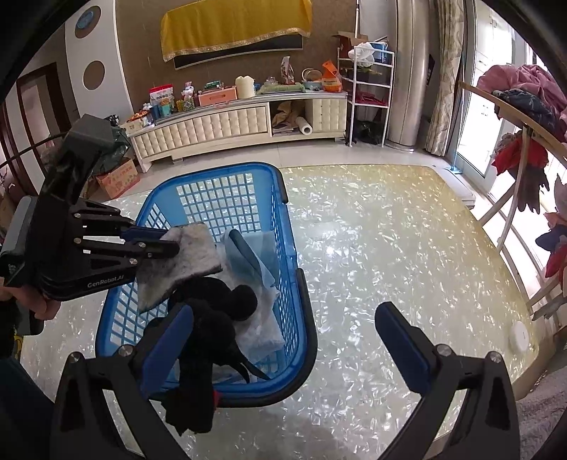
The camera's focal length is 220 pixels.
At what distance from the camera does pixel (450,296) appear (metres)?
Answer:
I'd say 0.257 metres.
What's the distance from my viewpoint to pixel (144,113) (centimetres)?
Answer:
It's 116.6 centimetres away.
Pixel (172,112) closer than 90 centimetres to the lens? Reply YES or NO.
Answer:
NO
